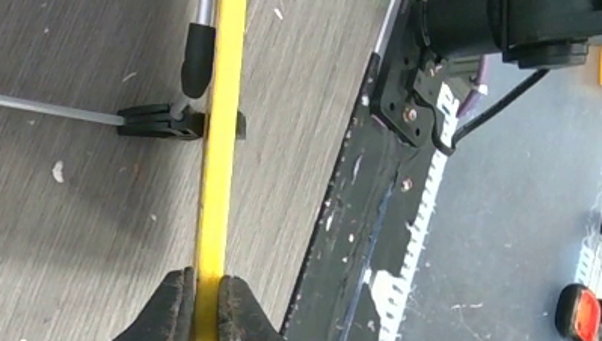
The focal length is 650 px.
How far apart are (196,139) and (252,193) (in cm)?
5.7

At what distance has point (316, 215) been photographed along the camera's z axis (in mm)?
457

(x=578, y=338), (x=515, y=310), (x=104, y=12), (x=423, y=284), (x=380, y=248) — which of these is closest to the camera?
(x=104, y=12)

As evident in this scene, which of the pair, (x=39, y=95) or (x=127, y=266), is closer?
(x=39, y=95)

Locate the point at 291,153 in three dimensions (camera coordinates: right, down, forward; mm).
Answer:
(-7, -11, 437)

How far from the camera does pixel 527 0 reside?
455 mm

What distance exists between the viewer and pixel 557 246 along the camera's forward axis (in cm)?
77.5

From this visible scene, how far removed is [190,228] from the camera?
371mm

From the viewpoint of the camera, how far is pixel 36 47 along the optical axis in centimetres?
29.8

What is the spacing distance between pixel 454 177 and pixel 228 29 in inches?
18.68

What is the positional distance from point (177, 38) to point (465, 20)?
0.786 ft

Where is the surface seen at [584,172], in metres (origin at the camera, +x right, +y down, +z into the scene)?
(0.335, 0.004, 0.831)

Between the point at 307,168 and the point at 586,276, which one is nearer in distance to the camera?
the point at 307,168

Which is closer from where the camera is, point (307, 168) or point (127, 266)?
point (127, 266)

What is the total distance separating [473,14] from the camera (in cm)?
50.1

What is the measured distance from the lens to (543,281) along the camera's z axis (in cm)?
74.9

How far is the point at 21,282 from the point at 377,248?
28.8cm

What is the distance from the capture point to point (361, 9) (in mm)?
492

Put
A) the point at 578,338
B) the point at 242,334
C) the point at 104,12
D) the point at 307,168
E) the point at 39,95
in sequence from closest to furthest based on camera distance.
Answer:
the point at 242,334
the point at 39,95
the point at 104,12
the point at 307,168
the point at 578,338

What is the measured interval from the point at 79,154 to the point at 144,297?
8.8 centimetres

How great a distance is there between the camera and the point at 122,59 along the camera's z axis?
0.335 metres

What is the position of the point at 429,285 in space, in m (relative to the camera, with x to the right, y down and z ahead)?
(0.107, 0.099, 0.568)

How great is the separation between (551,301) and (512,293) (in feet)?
0.333
